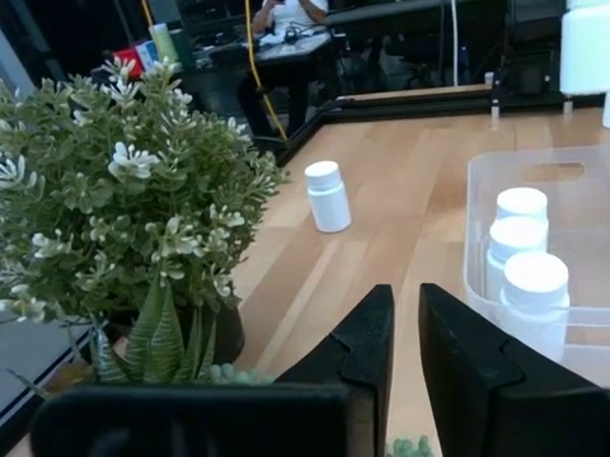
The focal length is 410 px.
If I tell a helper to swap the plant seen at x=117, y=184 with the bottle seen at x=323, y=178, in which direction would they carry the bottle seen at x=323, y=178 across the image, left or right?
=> left
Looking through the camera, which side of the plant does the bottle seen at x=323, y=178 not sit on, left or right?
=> left
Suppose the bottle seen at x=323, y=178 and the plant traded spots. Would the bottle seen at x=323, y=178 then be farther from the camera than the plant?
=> no
